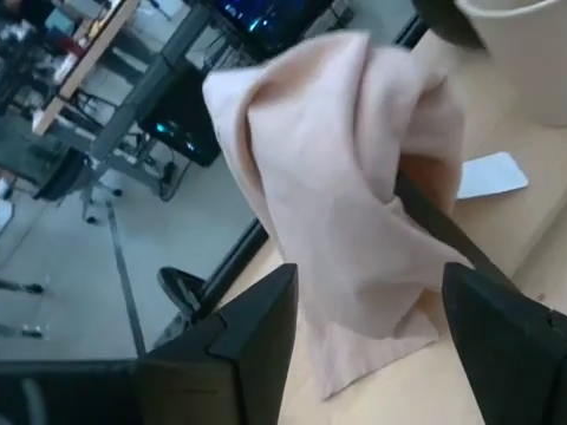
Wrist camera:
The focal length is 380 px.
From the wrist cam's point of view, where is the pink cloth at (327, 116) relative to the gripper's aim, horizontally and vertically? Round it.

Shift it 1cm left and 4cm up.

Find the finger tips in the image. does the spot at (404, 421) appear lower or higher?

The spot at (404, 421) is lower in the image.

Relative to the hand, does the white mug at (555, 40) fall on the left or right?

Right, that's it.

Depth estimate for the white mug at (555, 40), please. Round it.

18cm, roughly.

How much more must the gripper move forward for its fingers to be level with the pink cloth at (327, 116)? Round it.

4cm ahead.

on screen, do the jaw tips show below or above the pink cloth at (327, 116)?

The jaw tips appear below the pink cloth at (327, 116) in the image.

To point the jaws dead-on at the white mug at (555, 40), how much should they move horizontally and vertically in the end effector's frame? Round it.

It's 9cm right and 7cm up.

